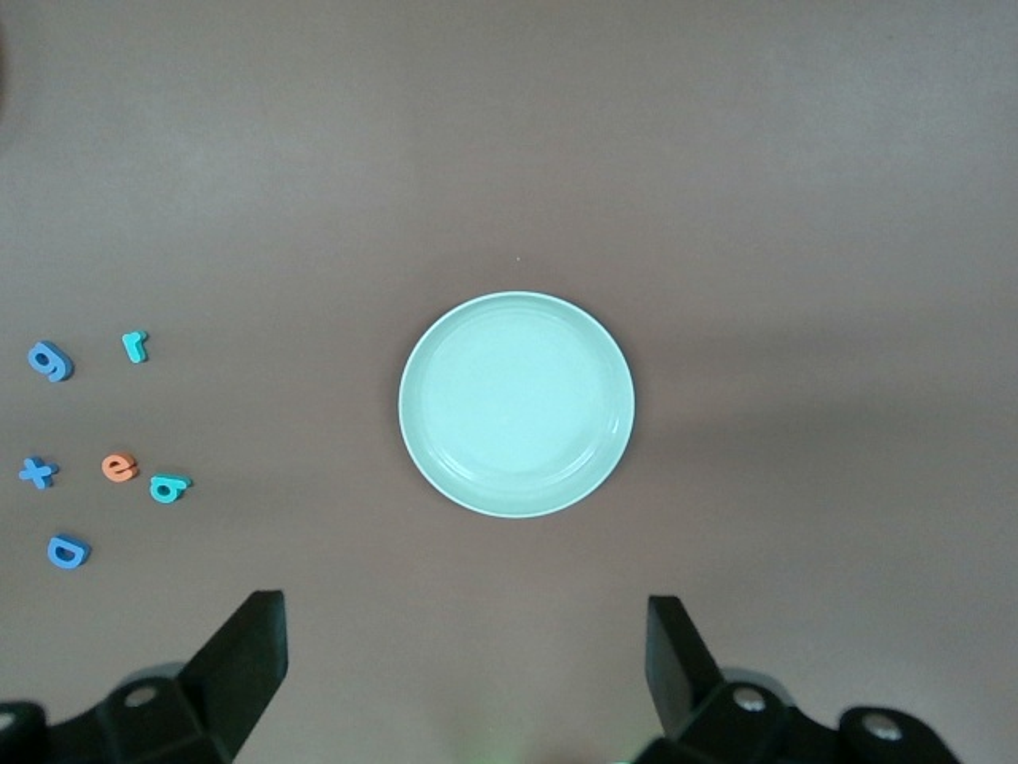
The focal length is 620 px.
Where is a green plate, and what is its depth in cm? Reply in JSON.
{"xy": [517, 403], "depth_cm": 53.8}
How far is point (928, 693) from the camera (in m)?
0.62
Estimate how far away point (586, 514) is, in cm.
57.0
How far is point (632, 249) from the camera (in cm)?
50.8
